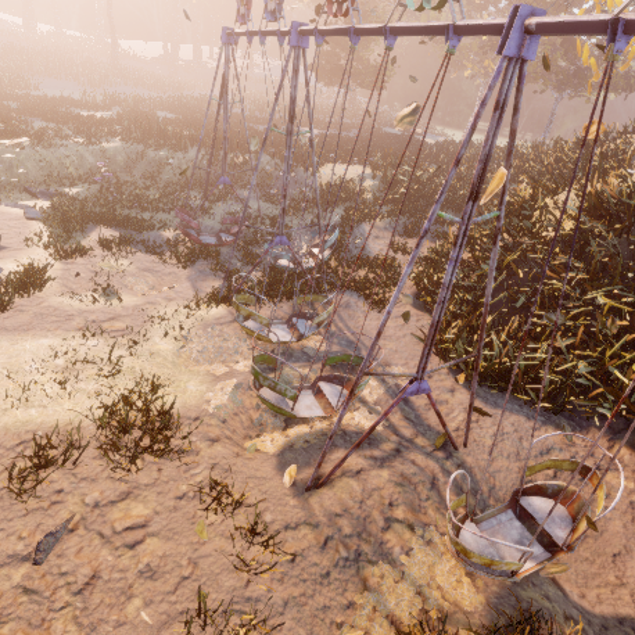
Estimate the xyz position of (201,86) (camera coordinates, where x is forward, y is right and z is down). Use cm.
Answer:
(5794, -1508, -3003)

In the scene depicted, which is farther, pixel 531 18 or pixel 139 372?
pixel 139 372

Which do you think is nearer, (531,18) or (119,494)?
(531,18)

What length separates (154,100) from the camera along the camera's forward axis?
40368mm

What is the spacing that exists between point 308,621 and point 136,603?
6.60 feet

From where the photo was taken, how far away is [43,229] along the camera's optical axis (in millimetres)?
14046

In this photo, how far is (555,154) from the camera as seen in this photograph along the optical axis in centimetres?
2111

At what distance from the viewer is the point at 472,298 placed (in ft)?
36.4

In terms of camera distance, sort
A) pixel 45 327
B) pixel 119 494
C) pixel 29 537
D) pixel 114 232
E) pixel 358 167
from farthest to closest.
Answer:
pixel 358 167 > pixel 114 232 > pixel 45 327 > pixel 119 494 > pixel 29 537

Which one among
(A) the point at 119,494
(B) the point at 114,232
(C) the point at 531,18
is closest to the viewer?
(C) the point at 531,18

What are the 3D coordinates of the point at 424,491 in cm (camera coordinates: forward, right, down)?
(704, 171, 277)

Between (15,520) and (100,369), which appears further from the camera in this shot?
(100,369)

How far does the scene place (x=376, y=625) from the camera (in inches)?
220

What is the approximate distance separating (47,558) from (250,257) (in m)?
10.7

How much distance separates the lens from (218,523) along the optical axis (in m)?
5.99

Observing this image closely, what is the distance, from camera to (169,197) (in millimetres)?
17983

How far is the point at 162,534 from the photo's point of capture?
18.9 ft

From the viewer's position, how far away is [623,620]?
601cm

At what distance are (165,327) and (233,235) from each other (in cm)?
616

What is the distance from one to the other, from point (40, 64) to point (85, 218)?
3995cm

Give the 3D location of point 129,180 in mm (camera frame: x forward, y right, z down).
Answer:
(19421, -8220, -5963)

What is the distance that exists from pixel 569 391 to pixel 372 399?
382 centimetres

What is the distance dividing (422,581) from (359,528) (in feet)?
3.47
